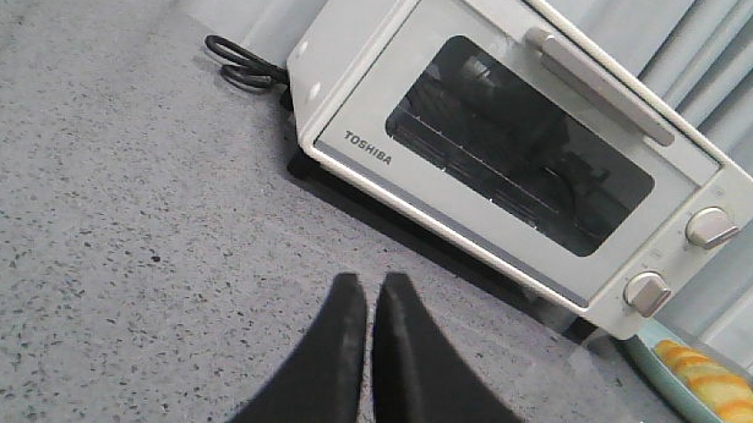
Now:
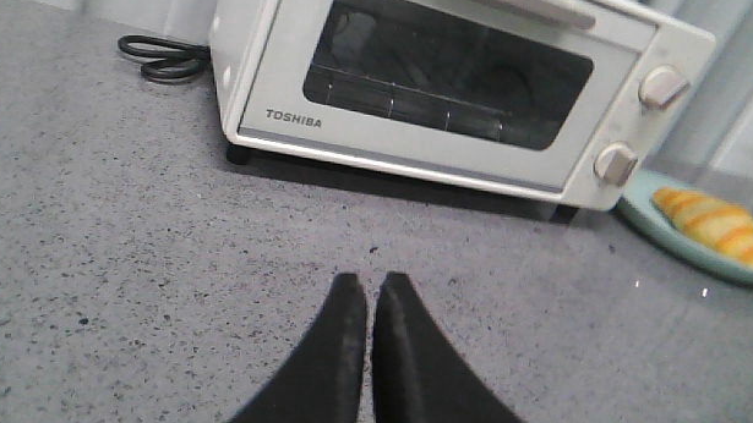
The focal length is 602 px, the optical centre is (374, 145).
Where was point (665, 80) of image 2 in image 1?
[715, 220]
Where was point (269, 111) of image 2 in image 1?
[348, 133]
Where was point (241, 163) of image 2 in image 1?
[299, 177]
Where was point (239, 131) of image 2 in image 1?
[315, 143]
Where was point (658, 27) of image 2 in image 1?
[721, 166]
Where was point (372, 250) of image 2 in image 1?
hidden
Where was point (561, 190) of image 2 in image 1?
[586, 303]
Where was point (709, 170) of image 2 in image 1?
[701, 342]
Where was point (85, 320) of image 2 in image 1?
[154, 259]
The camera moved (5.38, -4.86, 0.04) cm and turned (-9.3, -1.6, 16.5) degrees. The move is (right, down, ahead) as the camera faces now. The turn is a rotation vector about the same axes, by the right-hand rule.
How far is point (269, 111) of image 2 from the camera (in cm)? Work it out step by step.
Same point in image 1: (348, 133)
Lens distortion: small
Corrected for the turn = (348, 133) rotated by (9.3, 1.6, -16.5) degrees = (348, 41)
Shift in x = 348 − 269 = 79 px
Pixels from centre = 348 − 374 = -26 px
Depth = (focal length × move right − pixels from centre × move ahead) ÷ shift = (602 × 5.38 − (-26) × 0.04) ÷ 79 = (3238.76 − (-1.04)) ÷ 79 = 3239.8 ÷ 79 = 41.0 cm
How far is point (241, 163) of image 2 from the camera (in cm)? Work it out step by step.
Same point in image 1: (299, 177)
Lens distortion: small
Corrected for the turn = (299, 177) rotated by (9.3, 1.6, -16.5) degrees = (314, 98)
Shift in x = 314 − 241 = 73 px
Pixels from centre = 314 − 374 = -60 px
Depth = (focal length × move right − pixels from centre × move ahead) ÷ shift = (602 × 5.38 − (-60) × 0.04) ÷ 73 = (3238.76 − (-2.4)) ÷ 73 = 3241.16 ÷ 73 = 44.4 cm
